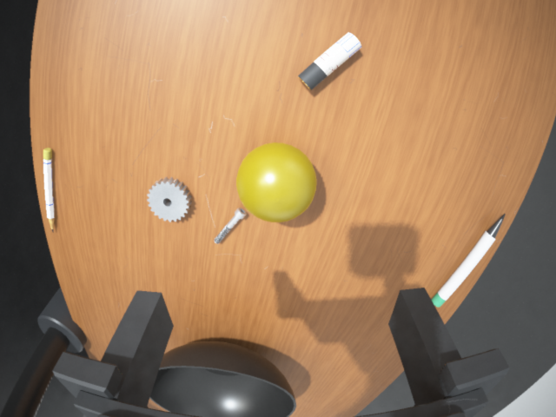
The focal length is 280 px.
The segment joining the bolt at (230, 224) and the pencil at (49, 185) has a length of 19.4 cm.
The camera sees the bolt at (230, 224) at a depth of 24.1 cm.
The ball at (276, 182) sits 17.3 cm from the camera.
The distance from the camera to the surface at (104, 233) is 25.5 cm.
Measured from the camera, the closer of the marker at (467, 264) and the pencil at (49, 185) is the pencil.
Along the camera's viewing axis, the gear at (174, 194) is 22.4 cm out.
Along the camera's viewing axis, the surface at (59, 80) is 18.1 cm out.
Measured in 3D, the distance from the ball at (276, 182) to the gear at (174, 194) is 9.9 cm.
